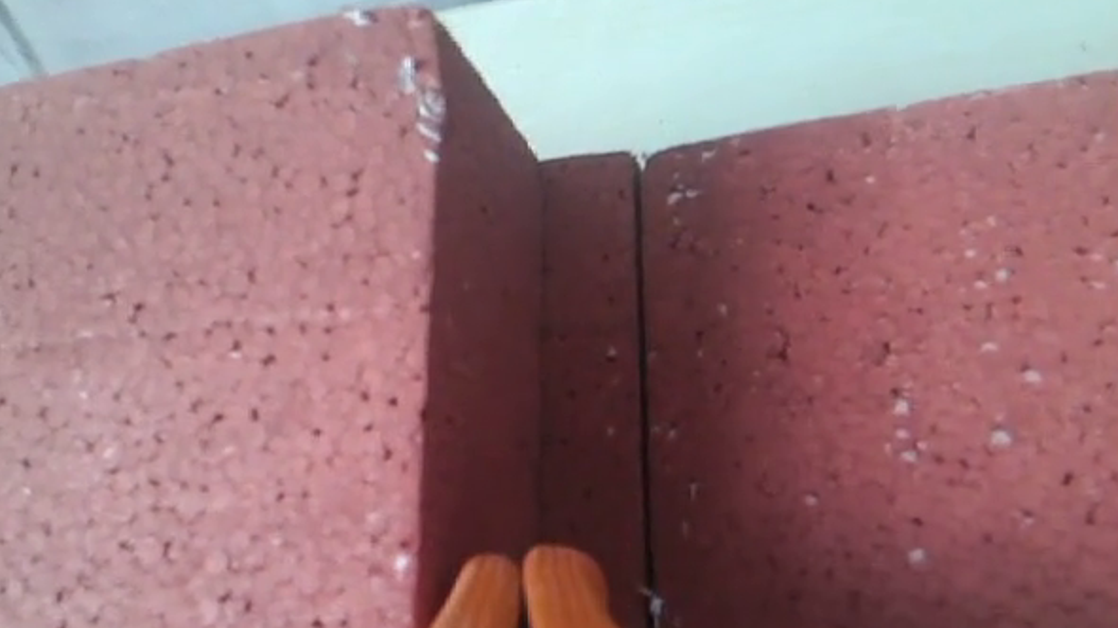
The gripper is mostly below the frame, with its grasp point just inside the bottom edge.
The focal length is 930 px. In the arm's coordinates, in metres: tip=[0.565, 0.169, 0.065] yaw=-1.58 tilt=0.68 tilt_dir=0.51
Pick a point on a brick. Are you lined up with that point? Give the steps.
Brick: at (893, 296)
Going straight down, the gripper lands at: (608, 614)
Error right in the picture ~ 0.048 m
Error up in the picture ~ 0.052 m
Picture right, in the arm's axes = (cos(yaw), sin(yaw)) = (cos(-1.58), sin(-1.58)) = (-0.009, -1.000)
Picture up, in the arm's axes = (-sin(yaw), cos(yaw)) = (1.000, -0.009)
Move = error right * picture right + error up * picture up = 0.048 * (-0.009, -1.000) + 0.052 * (1.000, -0.009) = (0.052, -0.048) m
Target = tip + move = (0.565, 0.169) + (0.052, -0.048) = (0.617, 0.121) m
Distance to move = sqrt(0.052**2 + (-0.048)**2) = 0.071 m
Lined up (within 0.02 m)? 0.071 >= 0.02, so no
